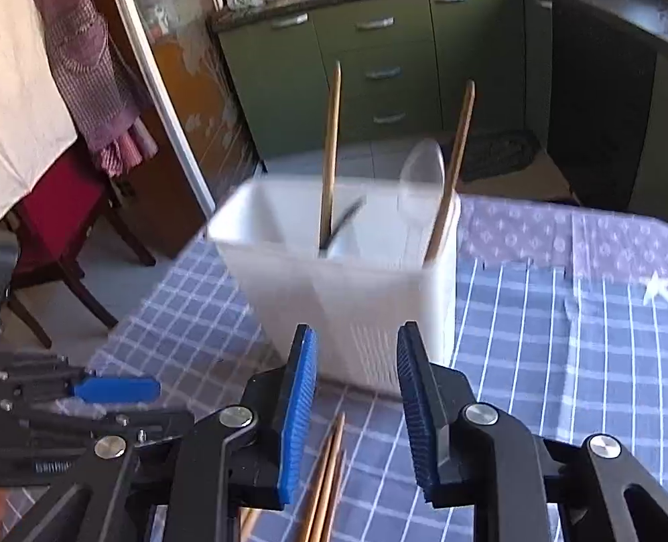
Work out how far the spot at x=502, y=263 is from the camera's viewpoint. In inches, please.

about 14.9 in

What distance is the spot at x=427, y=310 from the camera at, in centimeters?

about 21.2 cm

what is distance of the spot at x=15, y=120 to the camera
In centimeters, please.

about 81.1 cm

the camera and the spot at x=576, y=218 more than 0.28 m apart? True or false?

true

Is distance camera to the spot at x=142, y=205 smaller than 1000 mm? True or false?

false

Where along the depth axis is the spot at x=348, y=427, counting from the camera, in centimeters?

about 30.3 cm

